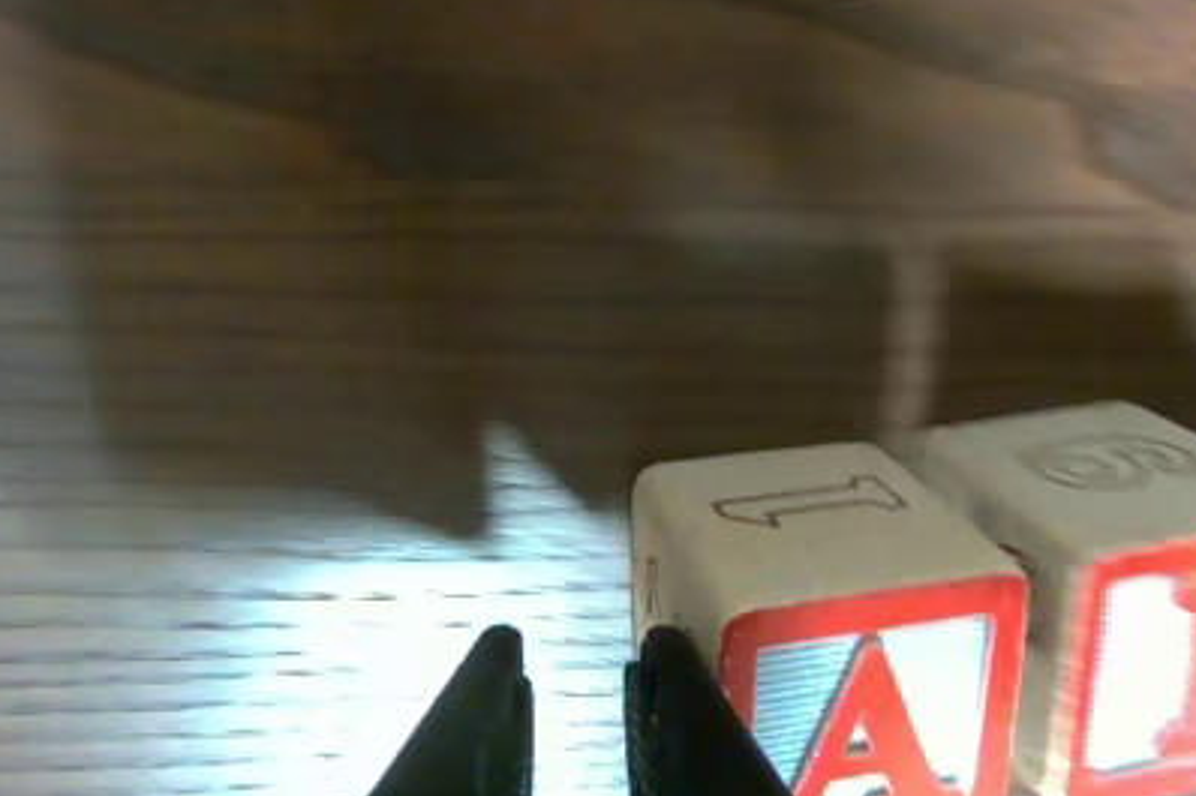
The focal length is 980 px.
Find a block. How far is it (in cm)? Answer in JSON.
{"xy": [836, 587], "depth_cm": 8.5}
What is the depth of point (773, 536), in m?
0.094
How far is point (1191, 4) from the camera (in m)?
0.106
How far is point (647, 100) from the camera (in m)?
0.098
